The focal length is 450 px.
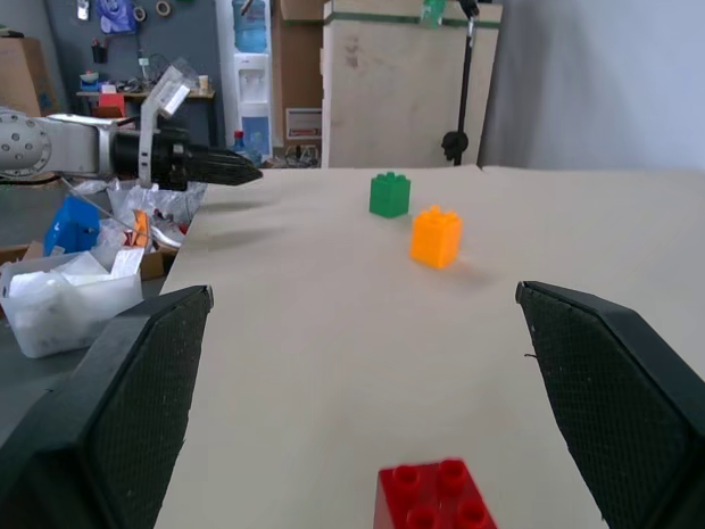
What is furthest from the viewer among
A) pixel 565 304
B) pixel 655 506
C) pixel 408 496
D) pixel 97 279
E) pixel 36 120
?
pixel 97 279

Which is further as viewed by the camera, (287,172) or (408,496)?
(287,172)

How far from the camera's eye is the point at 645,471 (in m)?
0.064

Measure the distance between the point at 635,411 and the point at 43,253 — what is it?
1844mm

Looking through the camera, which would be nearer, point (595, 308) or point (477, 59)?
point (595, 308)

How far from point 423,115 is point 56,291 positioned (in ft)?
3.535

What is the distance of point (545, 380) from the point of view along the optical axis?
95mm

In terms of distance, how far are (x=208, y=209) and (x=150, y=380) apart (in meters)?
0.458

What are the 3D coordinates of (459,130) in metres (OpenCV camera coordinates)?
(0.240, -0.301, 1.002)

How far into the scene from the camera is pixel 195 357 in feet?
0.302

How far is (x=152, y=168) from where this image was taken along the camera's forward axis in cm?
42.4

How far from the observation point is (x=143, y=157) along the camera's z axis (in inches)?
16.36

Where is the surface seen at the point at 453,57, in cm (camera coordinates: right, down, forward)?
(22.6, -46.7, 100.2)

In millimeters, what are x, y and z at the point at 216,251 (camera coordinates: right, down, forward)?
(-123, -11, 404)

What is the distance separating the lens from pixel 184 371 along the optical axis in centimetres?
8.4

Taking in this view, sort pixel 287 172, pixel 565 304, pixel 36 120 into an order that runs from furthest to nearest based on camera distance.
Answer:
pixel 287 172
pixel 36 120
pixel 565 304

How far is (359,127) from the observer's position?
3.439ft

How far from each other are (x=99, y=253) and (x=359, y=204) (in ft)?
4.070

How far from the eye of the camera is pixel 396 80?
3.311 ft

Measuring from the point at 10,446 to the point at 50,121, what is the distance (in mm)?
436

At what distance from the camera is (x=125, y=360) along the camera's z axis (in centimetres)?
6.5

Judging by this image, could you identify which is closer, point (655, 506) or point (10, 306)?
point (655, 506)

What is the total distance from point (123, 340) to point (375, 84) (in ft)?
3.386
